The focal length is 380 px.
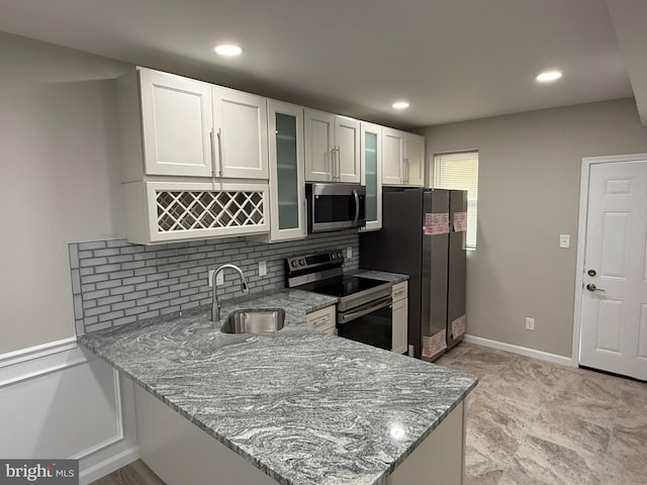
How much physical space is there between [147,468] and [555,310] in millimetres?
3592

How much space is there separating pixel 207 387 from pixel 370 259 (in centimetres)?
256

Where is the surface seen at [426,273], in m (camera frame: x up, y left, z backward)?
(-0.28, -0.93, -3.45)

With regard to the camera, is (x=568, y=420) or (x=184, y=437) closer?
(x=184, y=437)

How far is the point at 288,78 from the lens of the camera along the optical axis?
8.18ft

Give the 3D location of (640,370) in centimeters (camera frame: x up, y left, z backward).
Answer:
(-109, -270, -323)

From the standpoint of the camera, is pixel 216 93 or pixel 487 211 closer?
pixel 216 93

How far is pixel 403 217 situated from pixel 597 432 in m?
2.11

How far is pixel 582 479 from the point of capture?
2.12m

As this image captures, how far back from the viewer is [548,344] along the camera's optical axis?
3.67 metres

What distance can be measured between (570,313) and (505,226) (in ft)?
3.23

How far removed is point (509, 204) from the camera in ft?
12.4

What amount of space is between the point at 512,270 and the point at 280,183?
2581 millimetres

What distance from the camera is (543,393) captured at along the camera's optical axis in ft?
10.1

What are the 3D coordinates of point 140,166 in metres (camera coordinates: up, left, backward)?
(0.40, 0.97, -2.00)

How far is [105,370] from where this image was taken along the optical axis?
221cm

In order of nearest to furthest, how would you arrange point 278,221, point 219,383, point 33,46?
1. point 219,383
2. point 33,46
3. point 278,221

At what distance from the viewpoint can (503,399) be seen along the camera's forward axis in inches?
118

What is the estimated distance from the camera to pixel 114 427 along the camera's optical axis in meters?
2.26

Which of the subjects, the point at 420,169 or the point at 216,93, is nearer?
the point at 216,93

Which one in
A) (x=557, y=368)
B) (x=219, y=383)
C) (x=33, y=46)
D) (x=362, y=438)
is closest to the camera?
(x=362, y=438)

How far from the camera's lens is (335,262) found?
355 centimetres

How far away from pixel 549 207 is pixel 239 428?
346 centimetres
